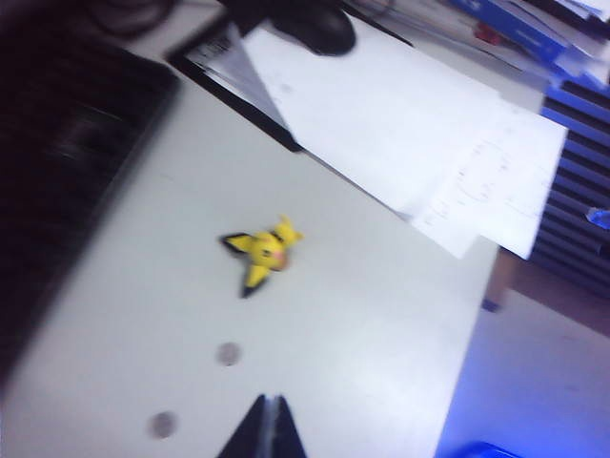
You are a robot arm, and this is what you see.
> How far away does point column 335, row 326 sit from the point where this was shot? No need to be exact.
0.38 m
> Q: distance between point column 490, row 383 and point column 307, row 343? No need to be exact.
0.89 m
> camera distance: point column 377, row 161 less than point column 490, row 383? Return a boolean.
True
> Please identify which of point column 197, row 359 and point column 203, row 130 is nearest the camera.
Point column 197, row 359
> Find the distance between point column 307, row 343 and the camera. No need to be exact.
0.37 m
> Taking 0.32 m as the threshold, is point column 183, row 166 beyond it from the camera? Return a boolean.
True
